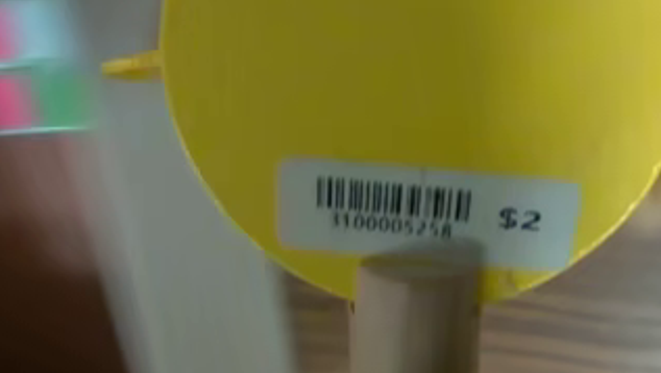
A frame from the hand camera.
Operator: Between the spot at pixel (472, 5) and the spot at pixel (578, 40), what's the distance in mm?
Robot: 10
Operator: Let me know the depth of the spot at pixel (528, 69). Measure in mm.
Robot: 64
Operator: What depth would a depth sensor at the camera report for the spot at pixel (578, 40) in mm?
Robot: 62
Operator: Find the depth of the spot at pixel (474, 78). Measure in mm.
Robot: 65
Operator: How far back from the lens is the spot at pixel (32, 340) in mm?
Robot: 307
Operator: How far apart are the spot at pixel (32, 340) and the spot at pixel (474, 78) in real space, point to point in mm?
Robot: 293
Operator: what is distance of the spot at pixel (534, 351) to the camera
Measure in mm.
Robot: 244
